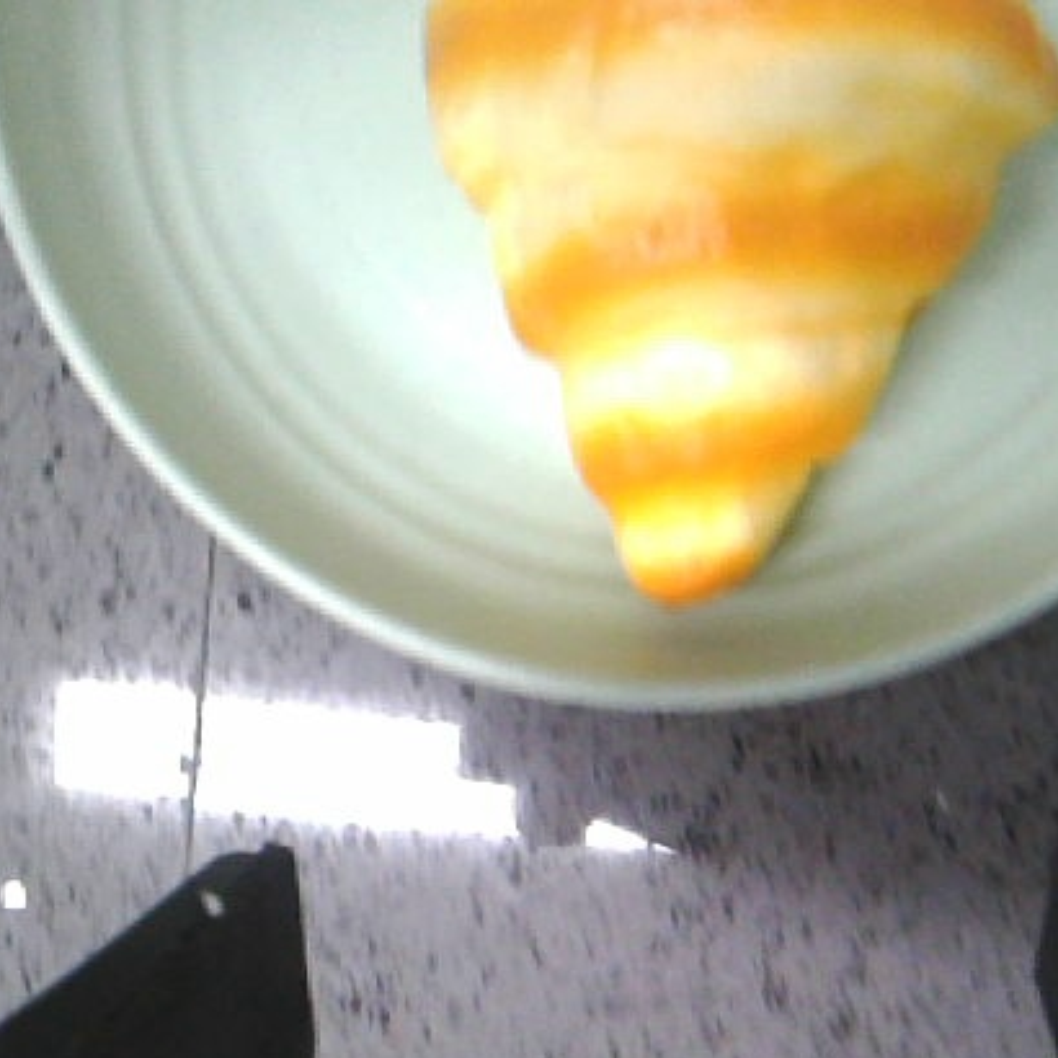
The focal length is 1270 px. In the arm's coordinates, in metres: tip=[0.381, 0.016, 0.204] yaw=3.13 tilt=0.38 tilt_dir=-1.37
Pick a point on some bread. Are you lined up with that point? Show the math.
Bread: pixel (728, 192)
Where the gripper would land: (716, 791)
Gap right in the picture ~ 0.005 m
Gap up in the picture ~ 0.080 m
Picture right, in the arm's axes = (cos(yaw), sin(yaw)) = (cos(3.13), sin(3.13)) = (-1.000, 0.012)
Picture up, in the arm's axes = (-sin(yaw), cos(yaw)) = (-0.012, -1.000)
Move = gap right * picture right + gap up * picture up = 0.005 * (-1.000, 0.012) + 0.080 * (-0.012, -1.000) = (-0.006, -0.080) m
Goal = tip + move = (0.381, 0.016) + (-0.006, -0.080) = (0.375, -0.064) m
Length of the move = sqrt((-0.006)**2 + (-0.080)**2) = 0.080 m
Lined up (within 0.02 m)? 0.080 >= 0.02, so no
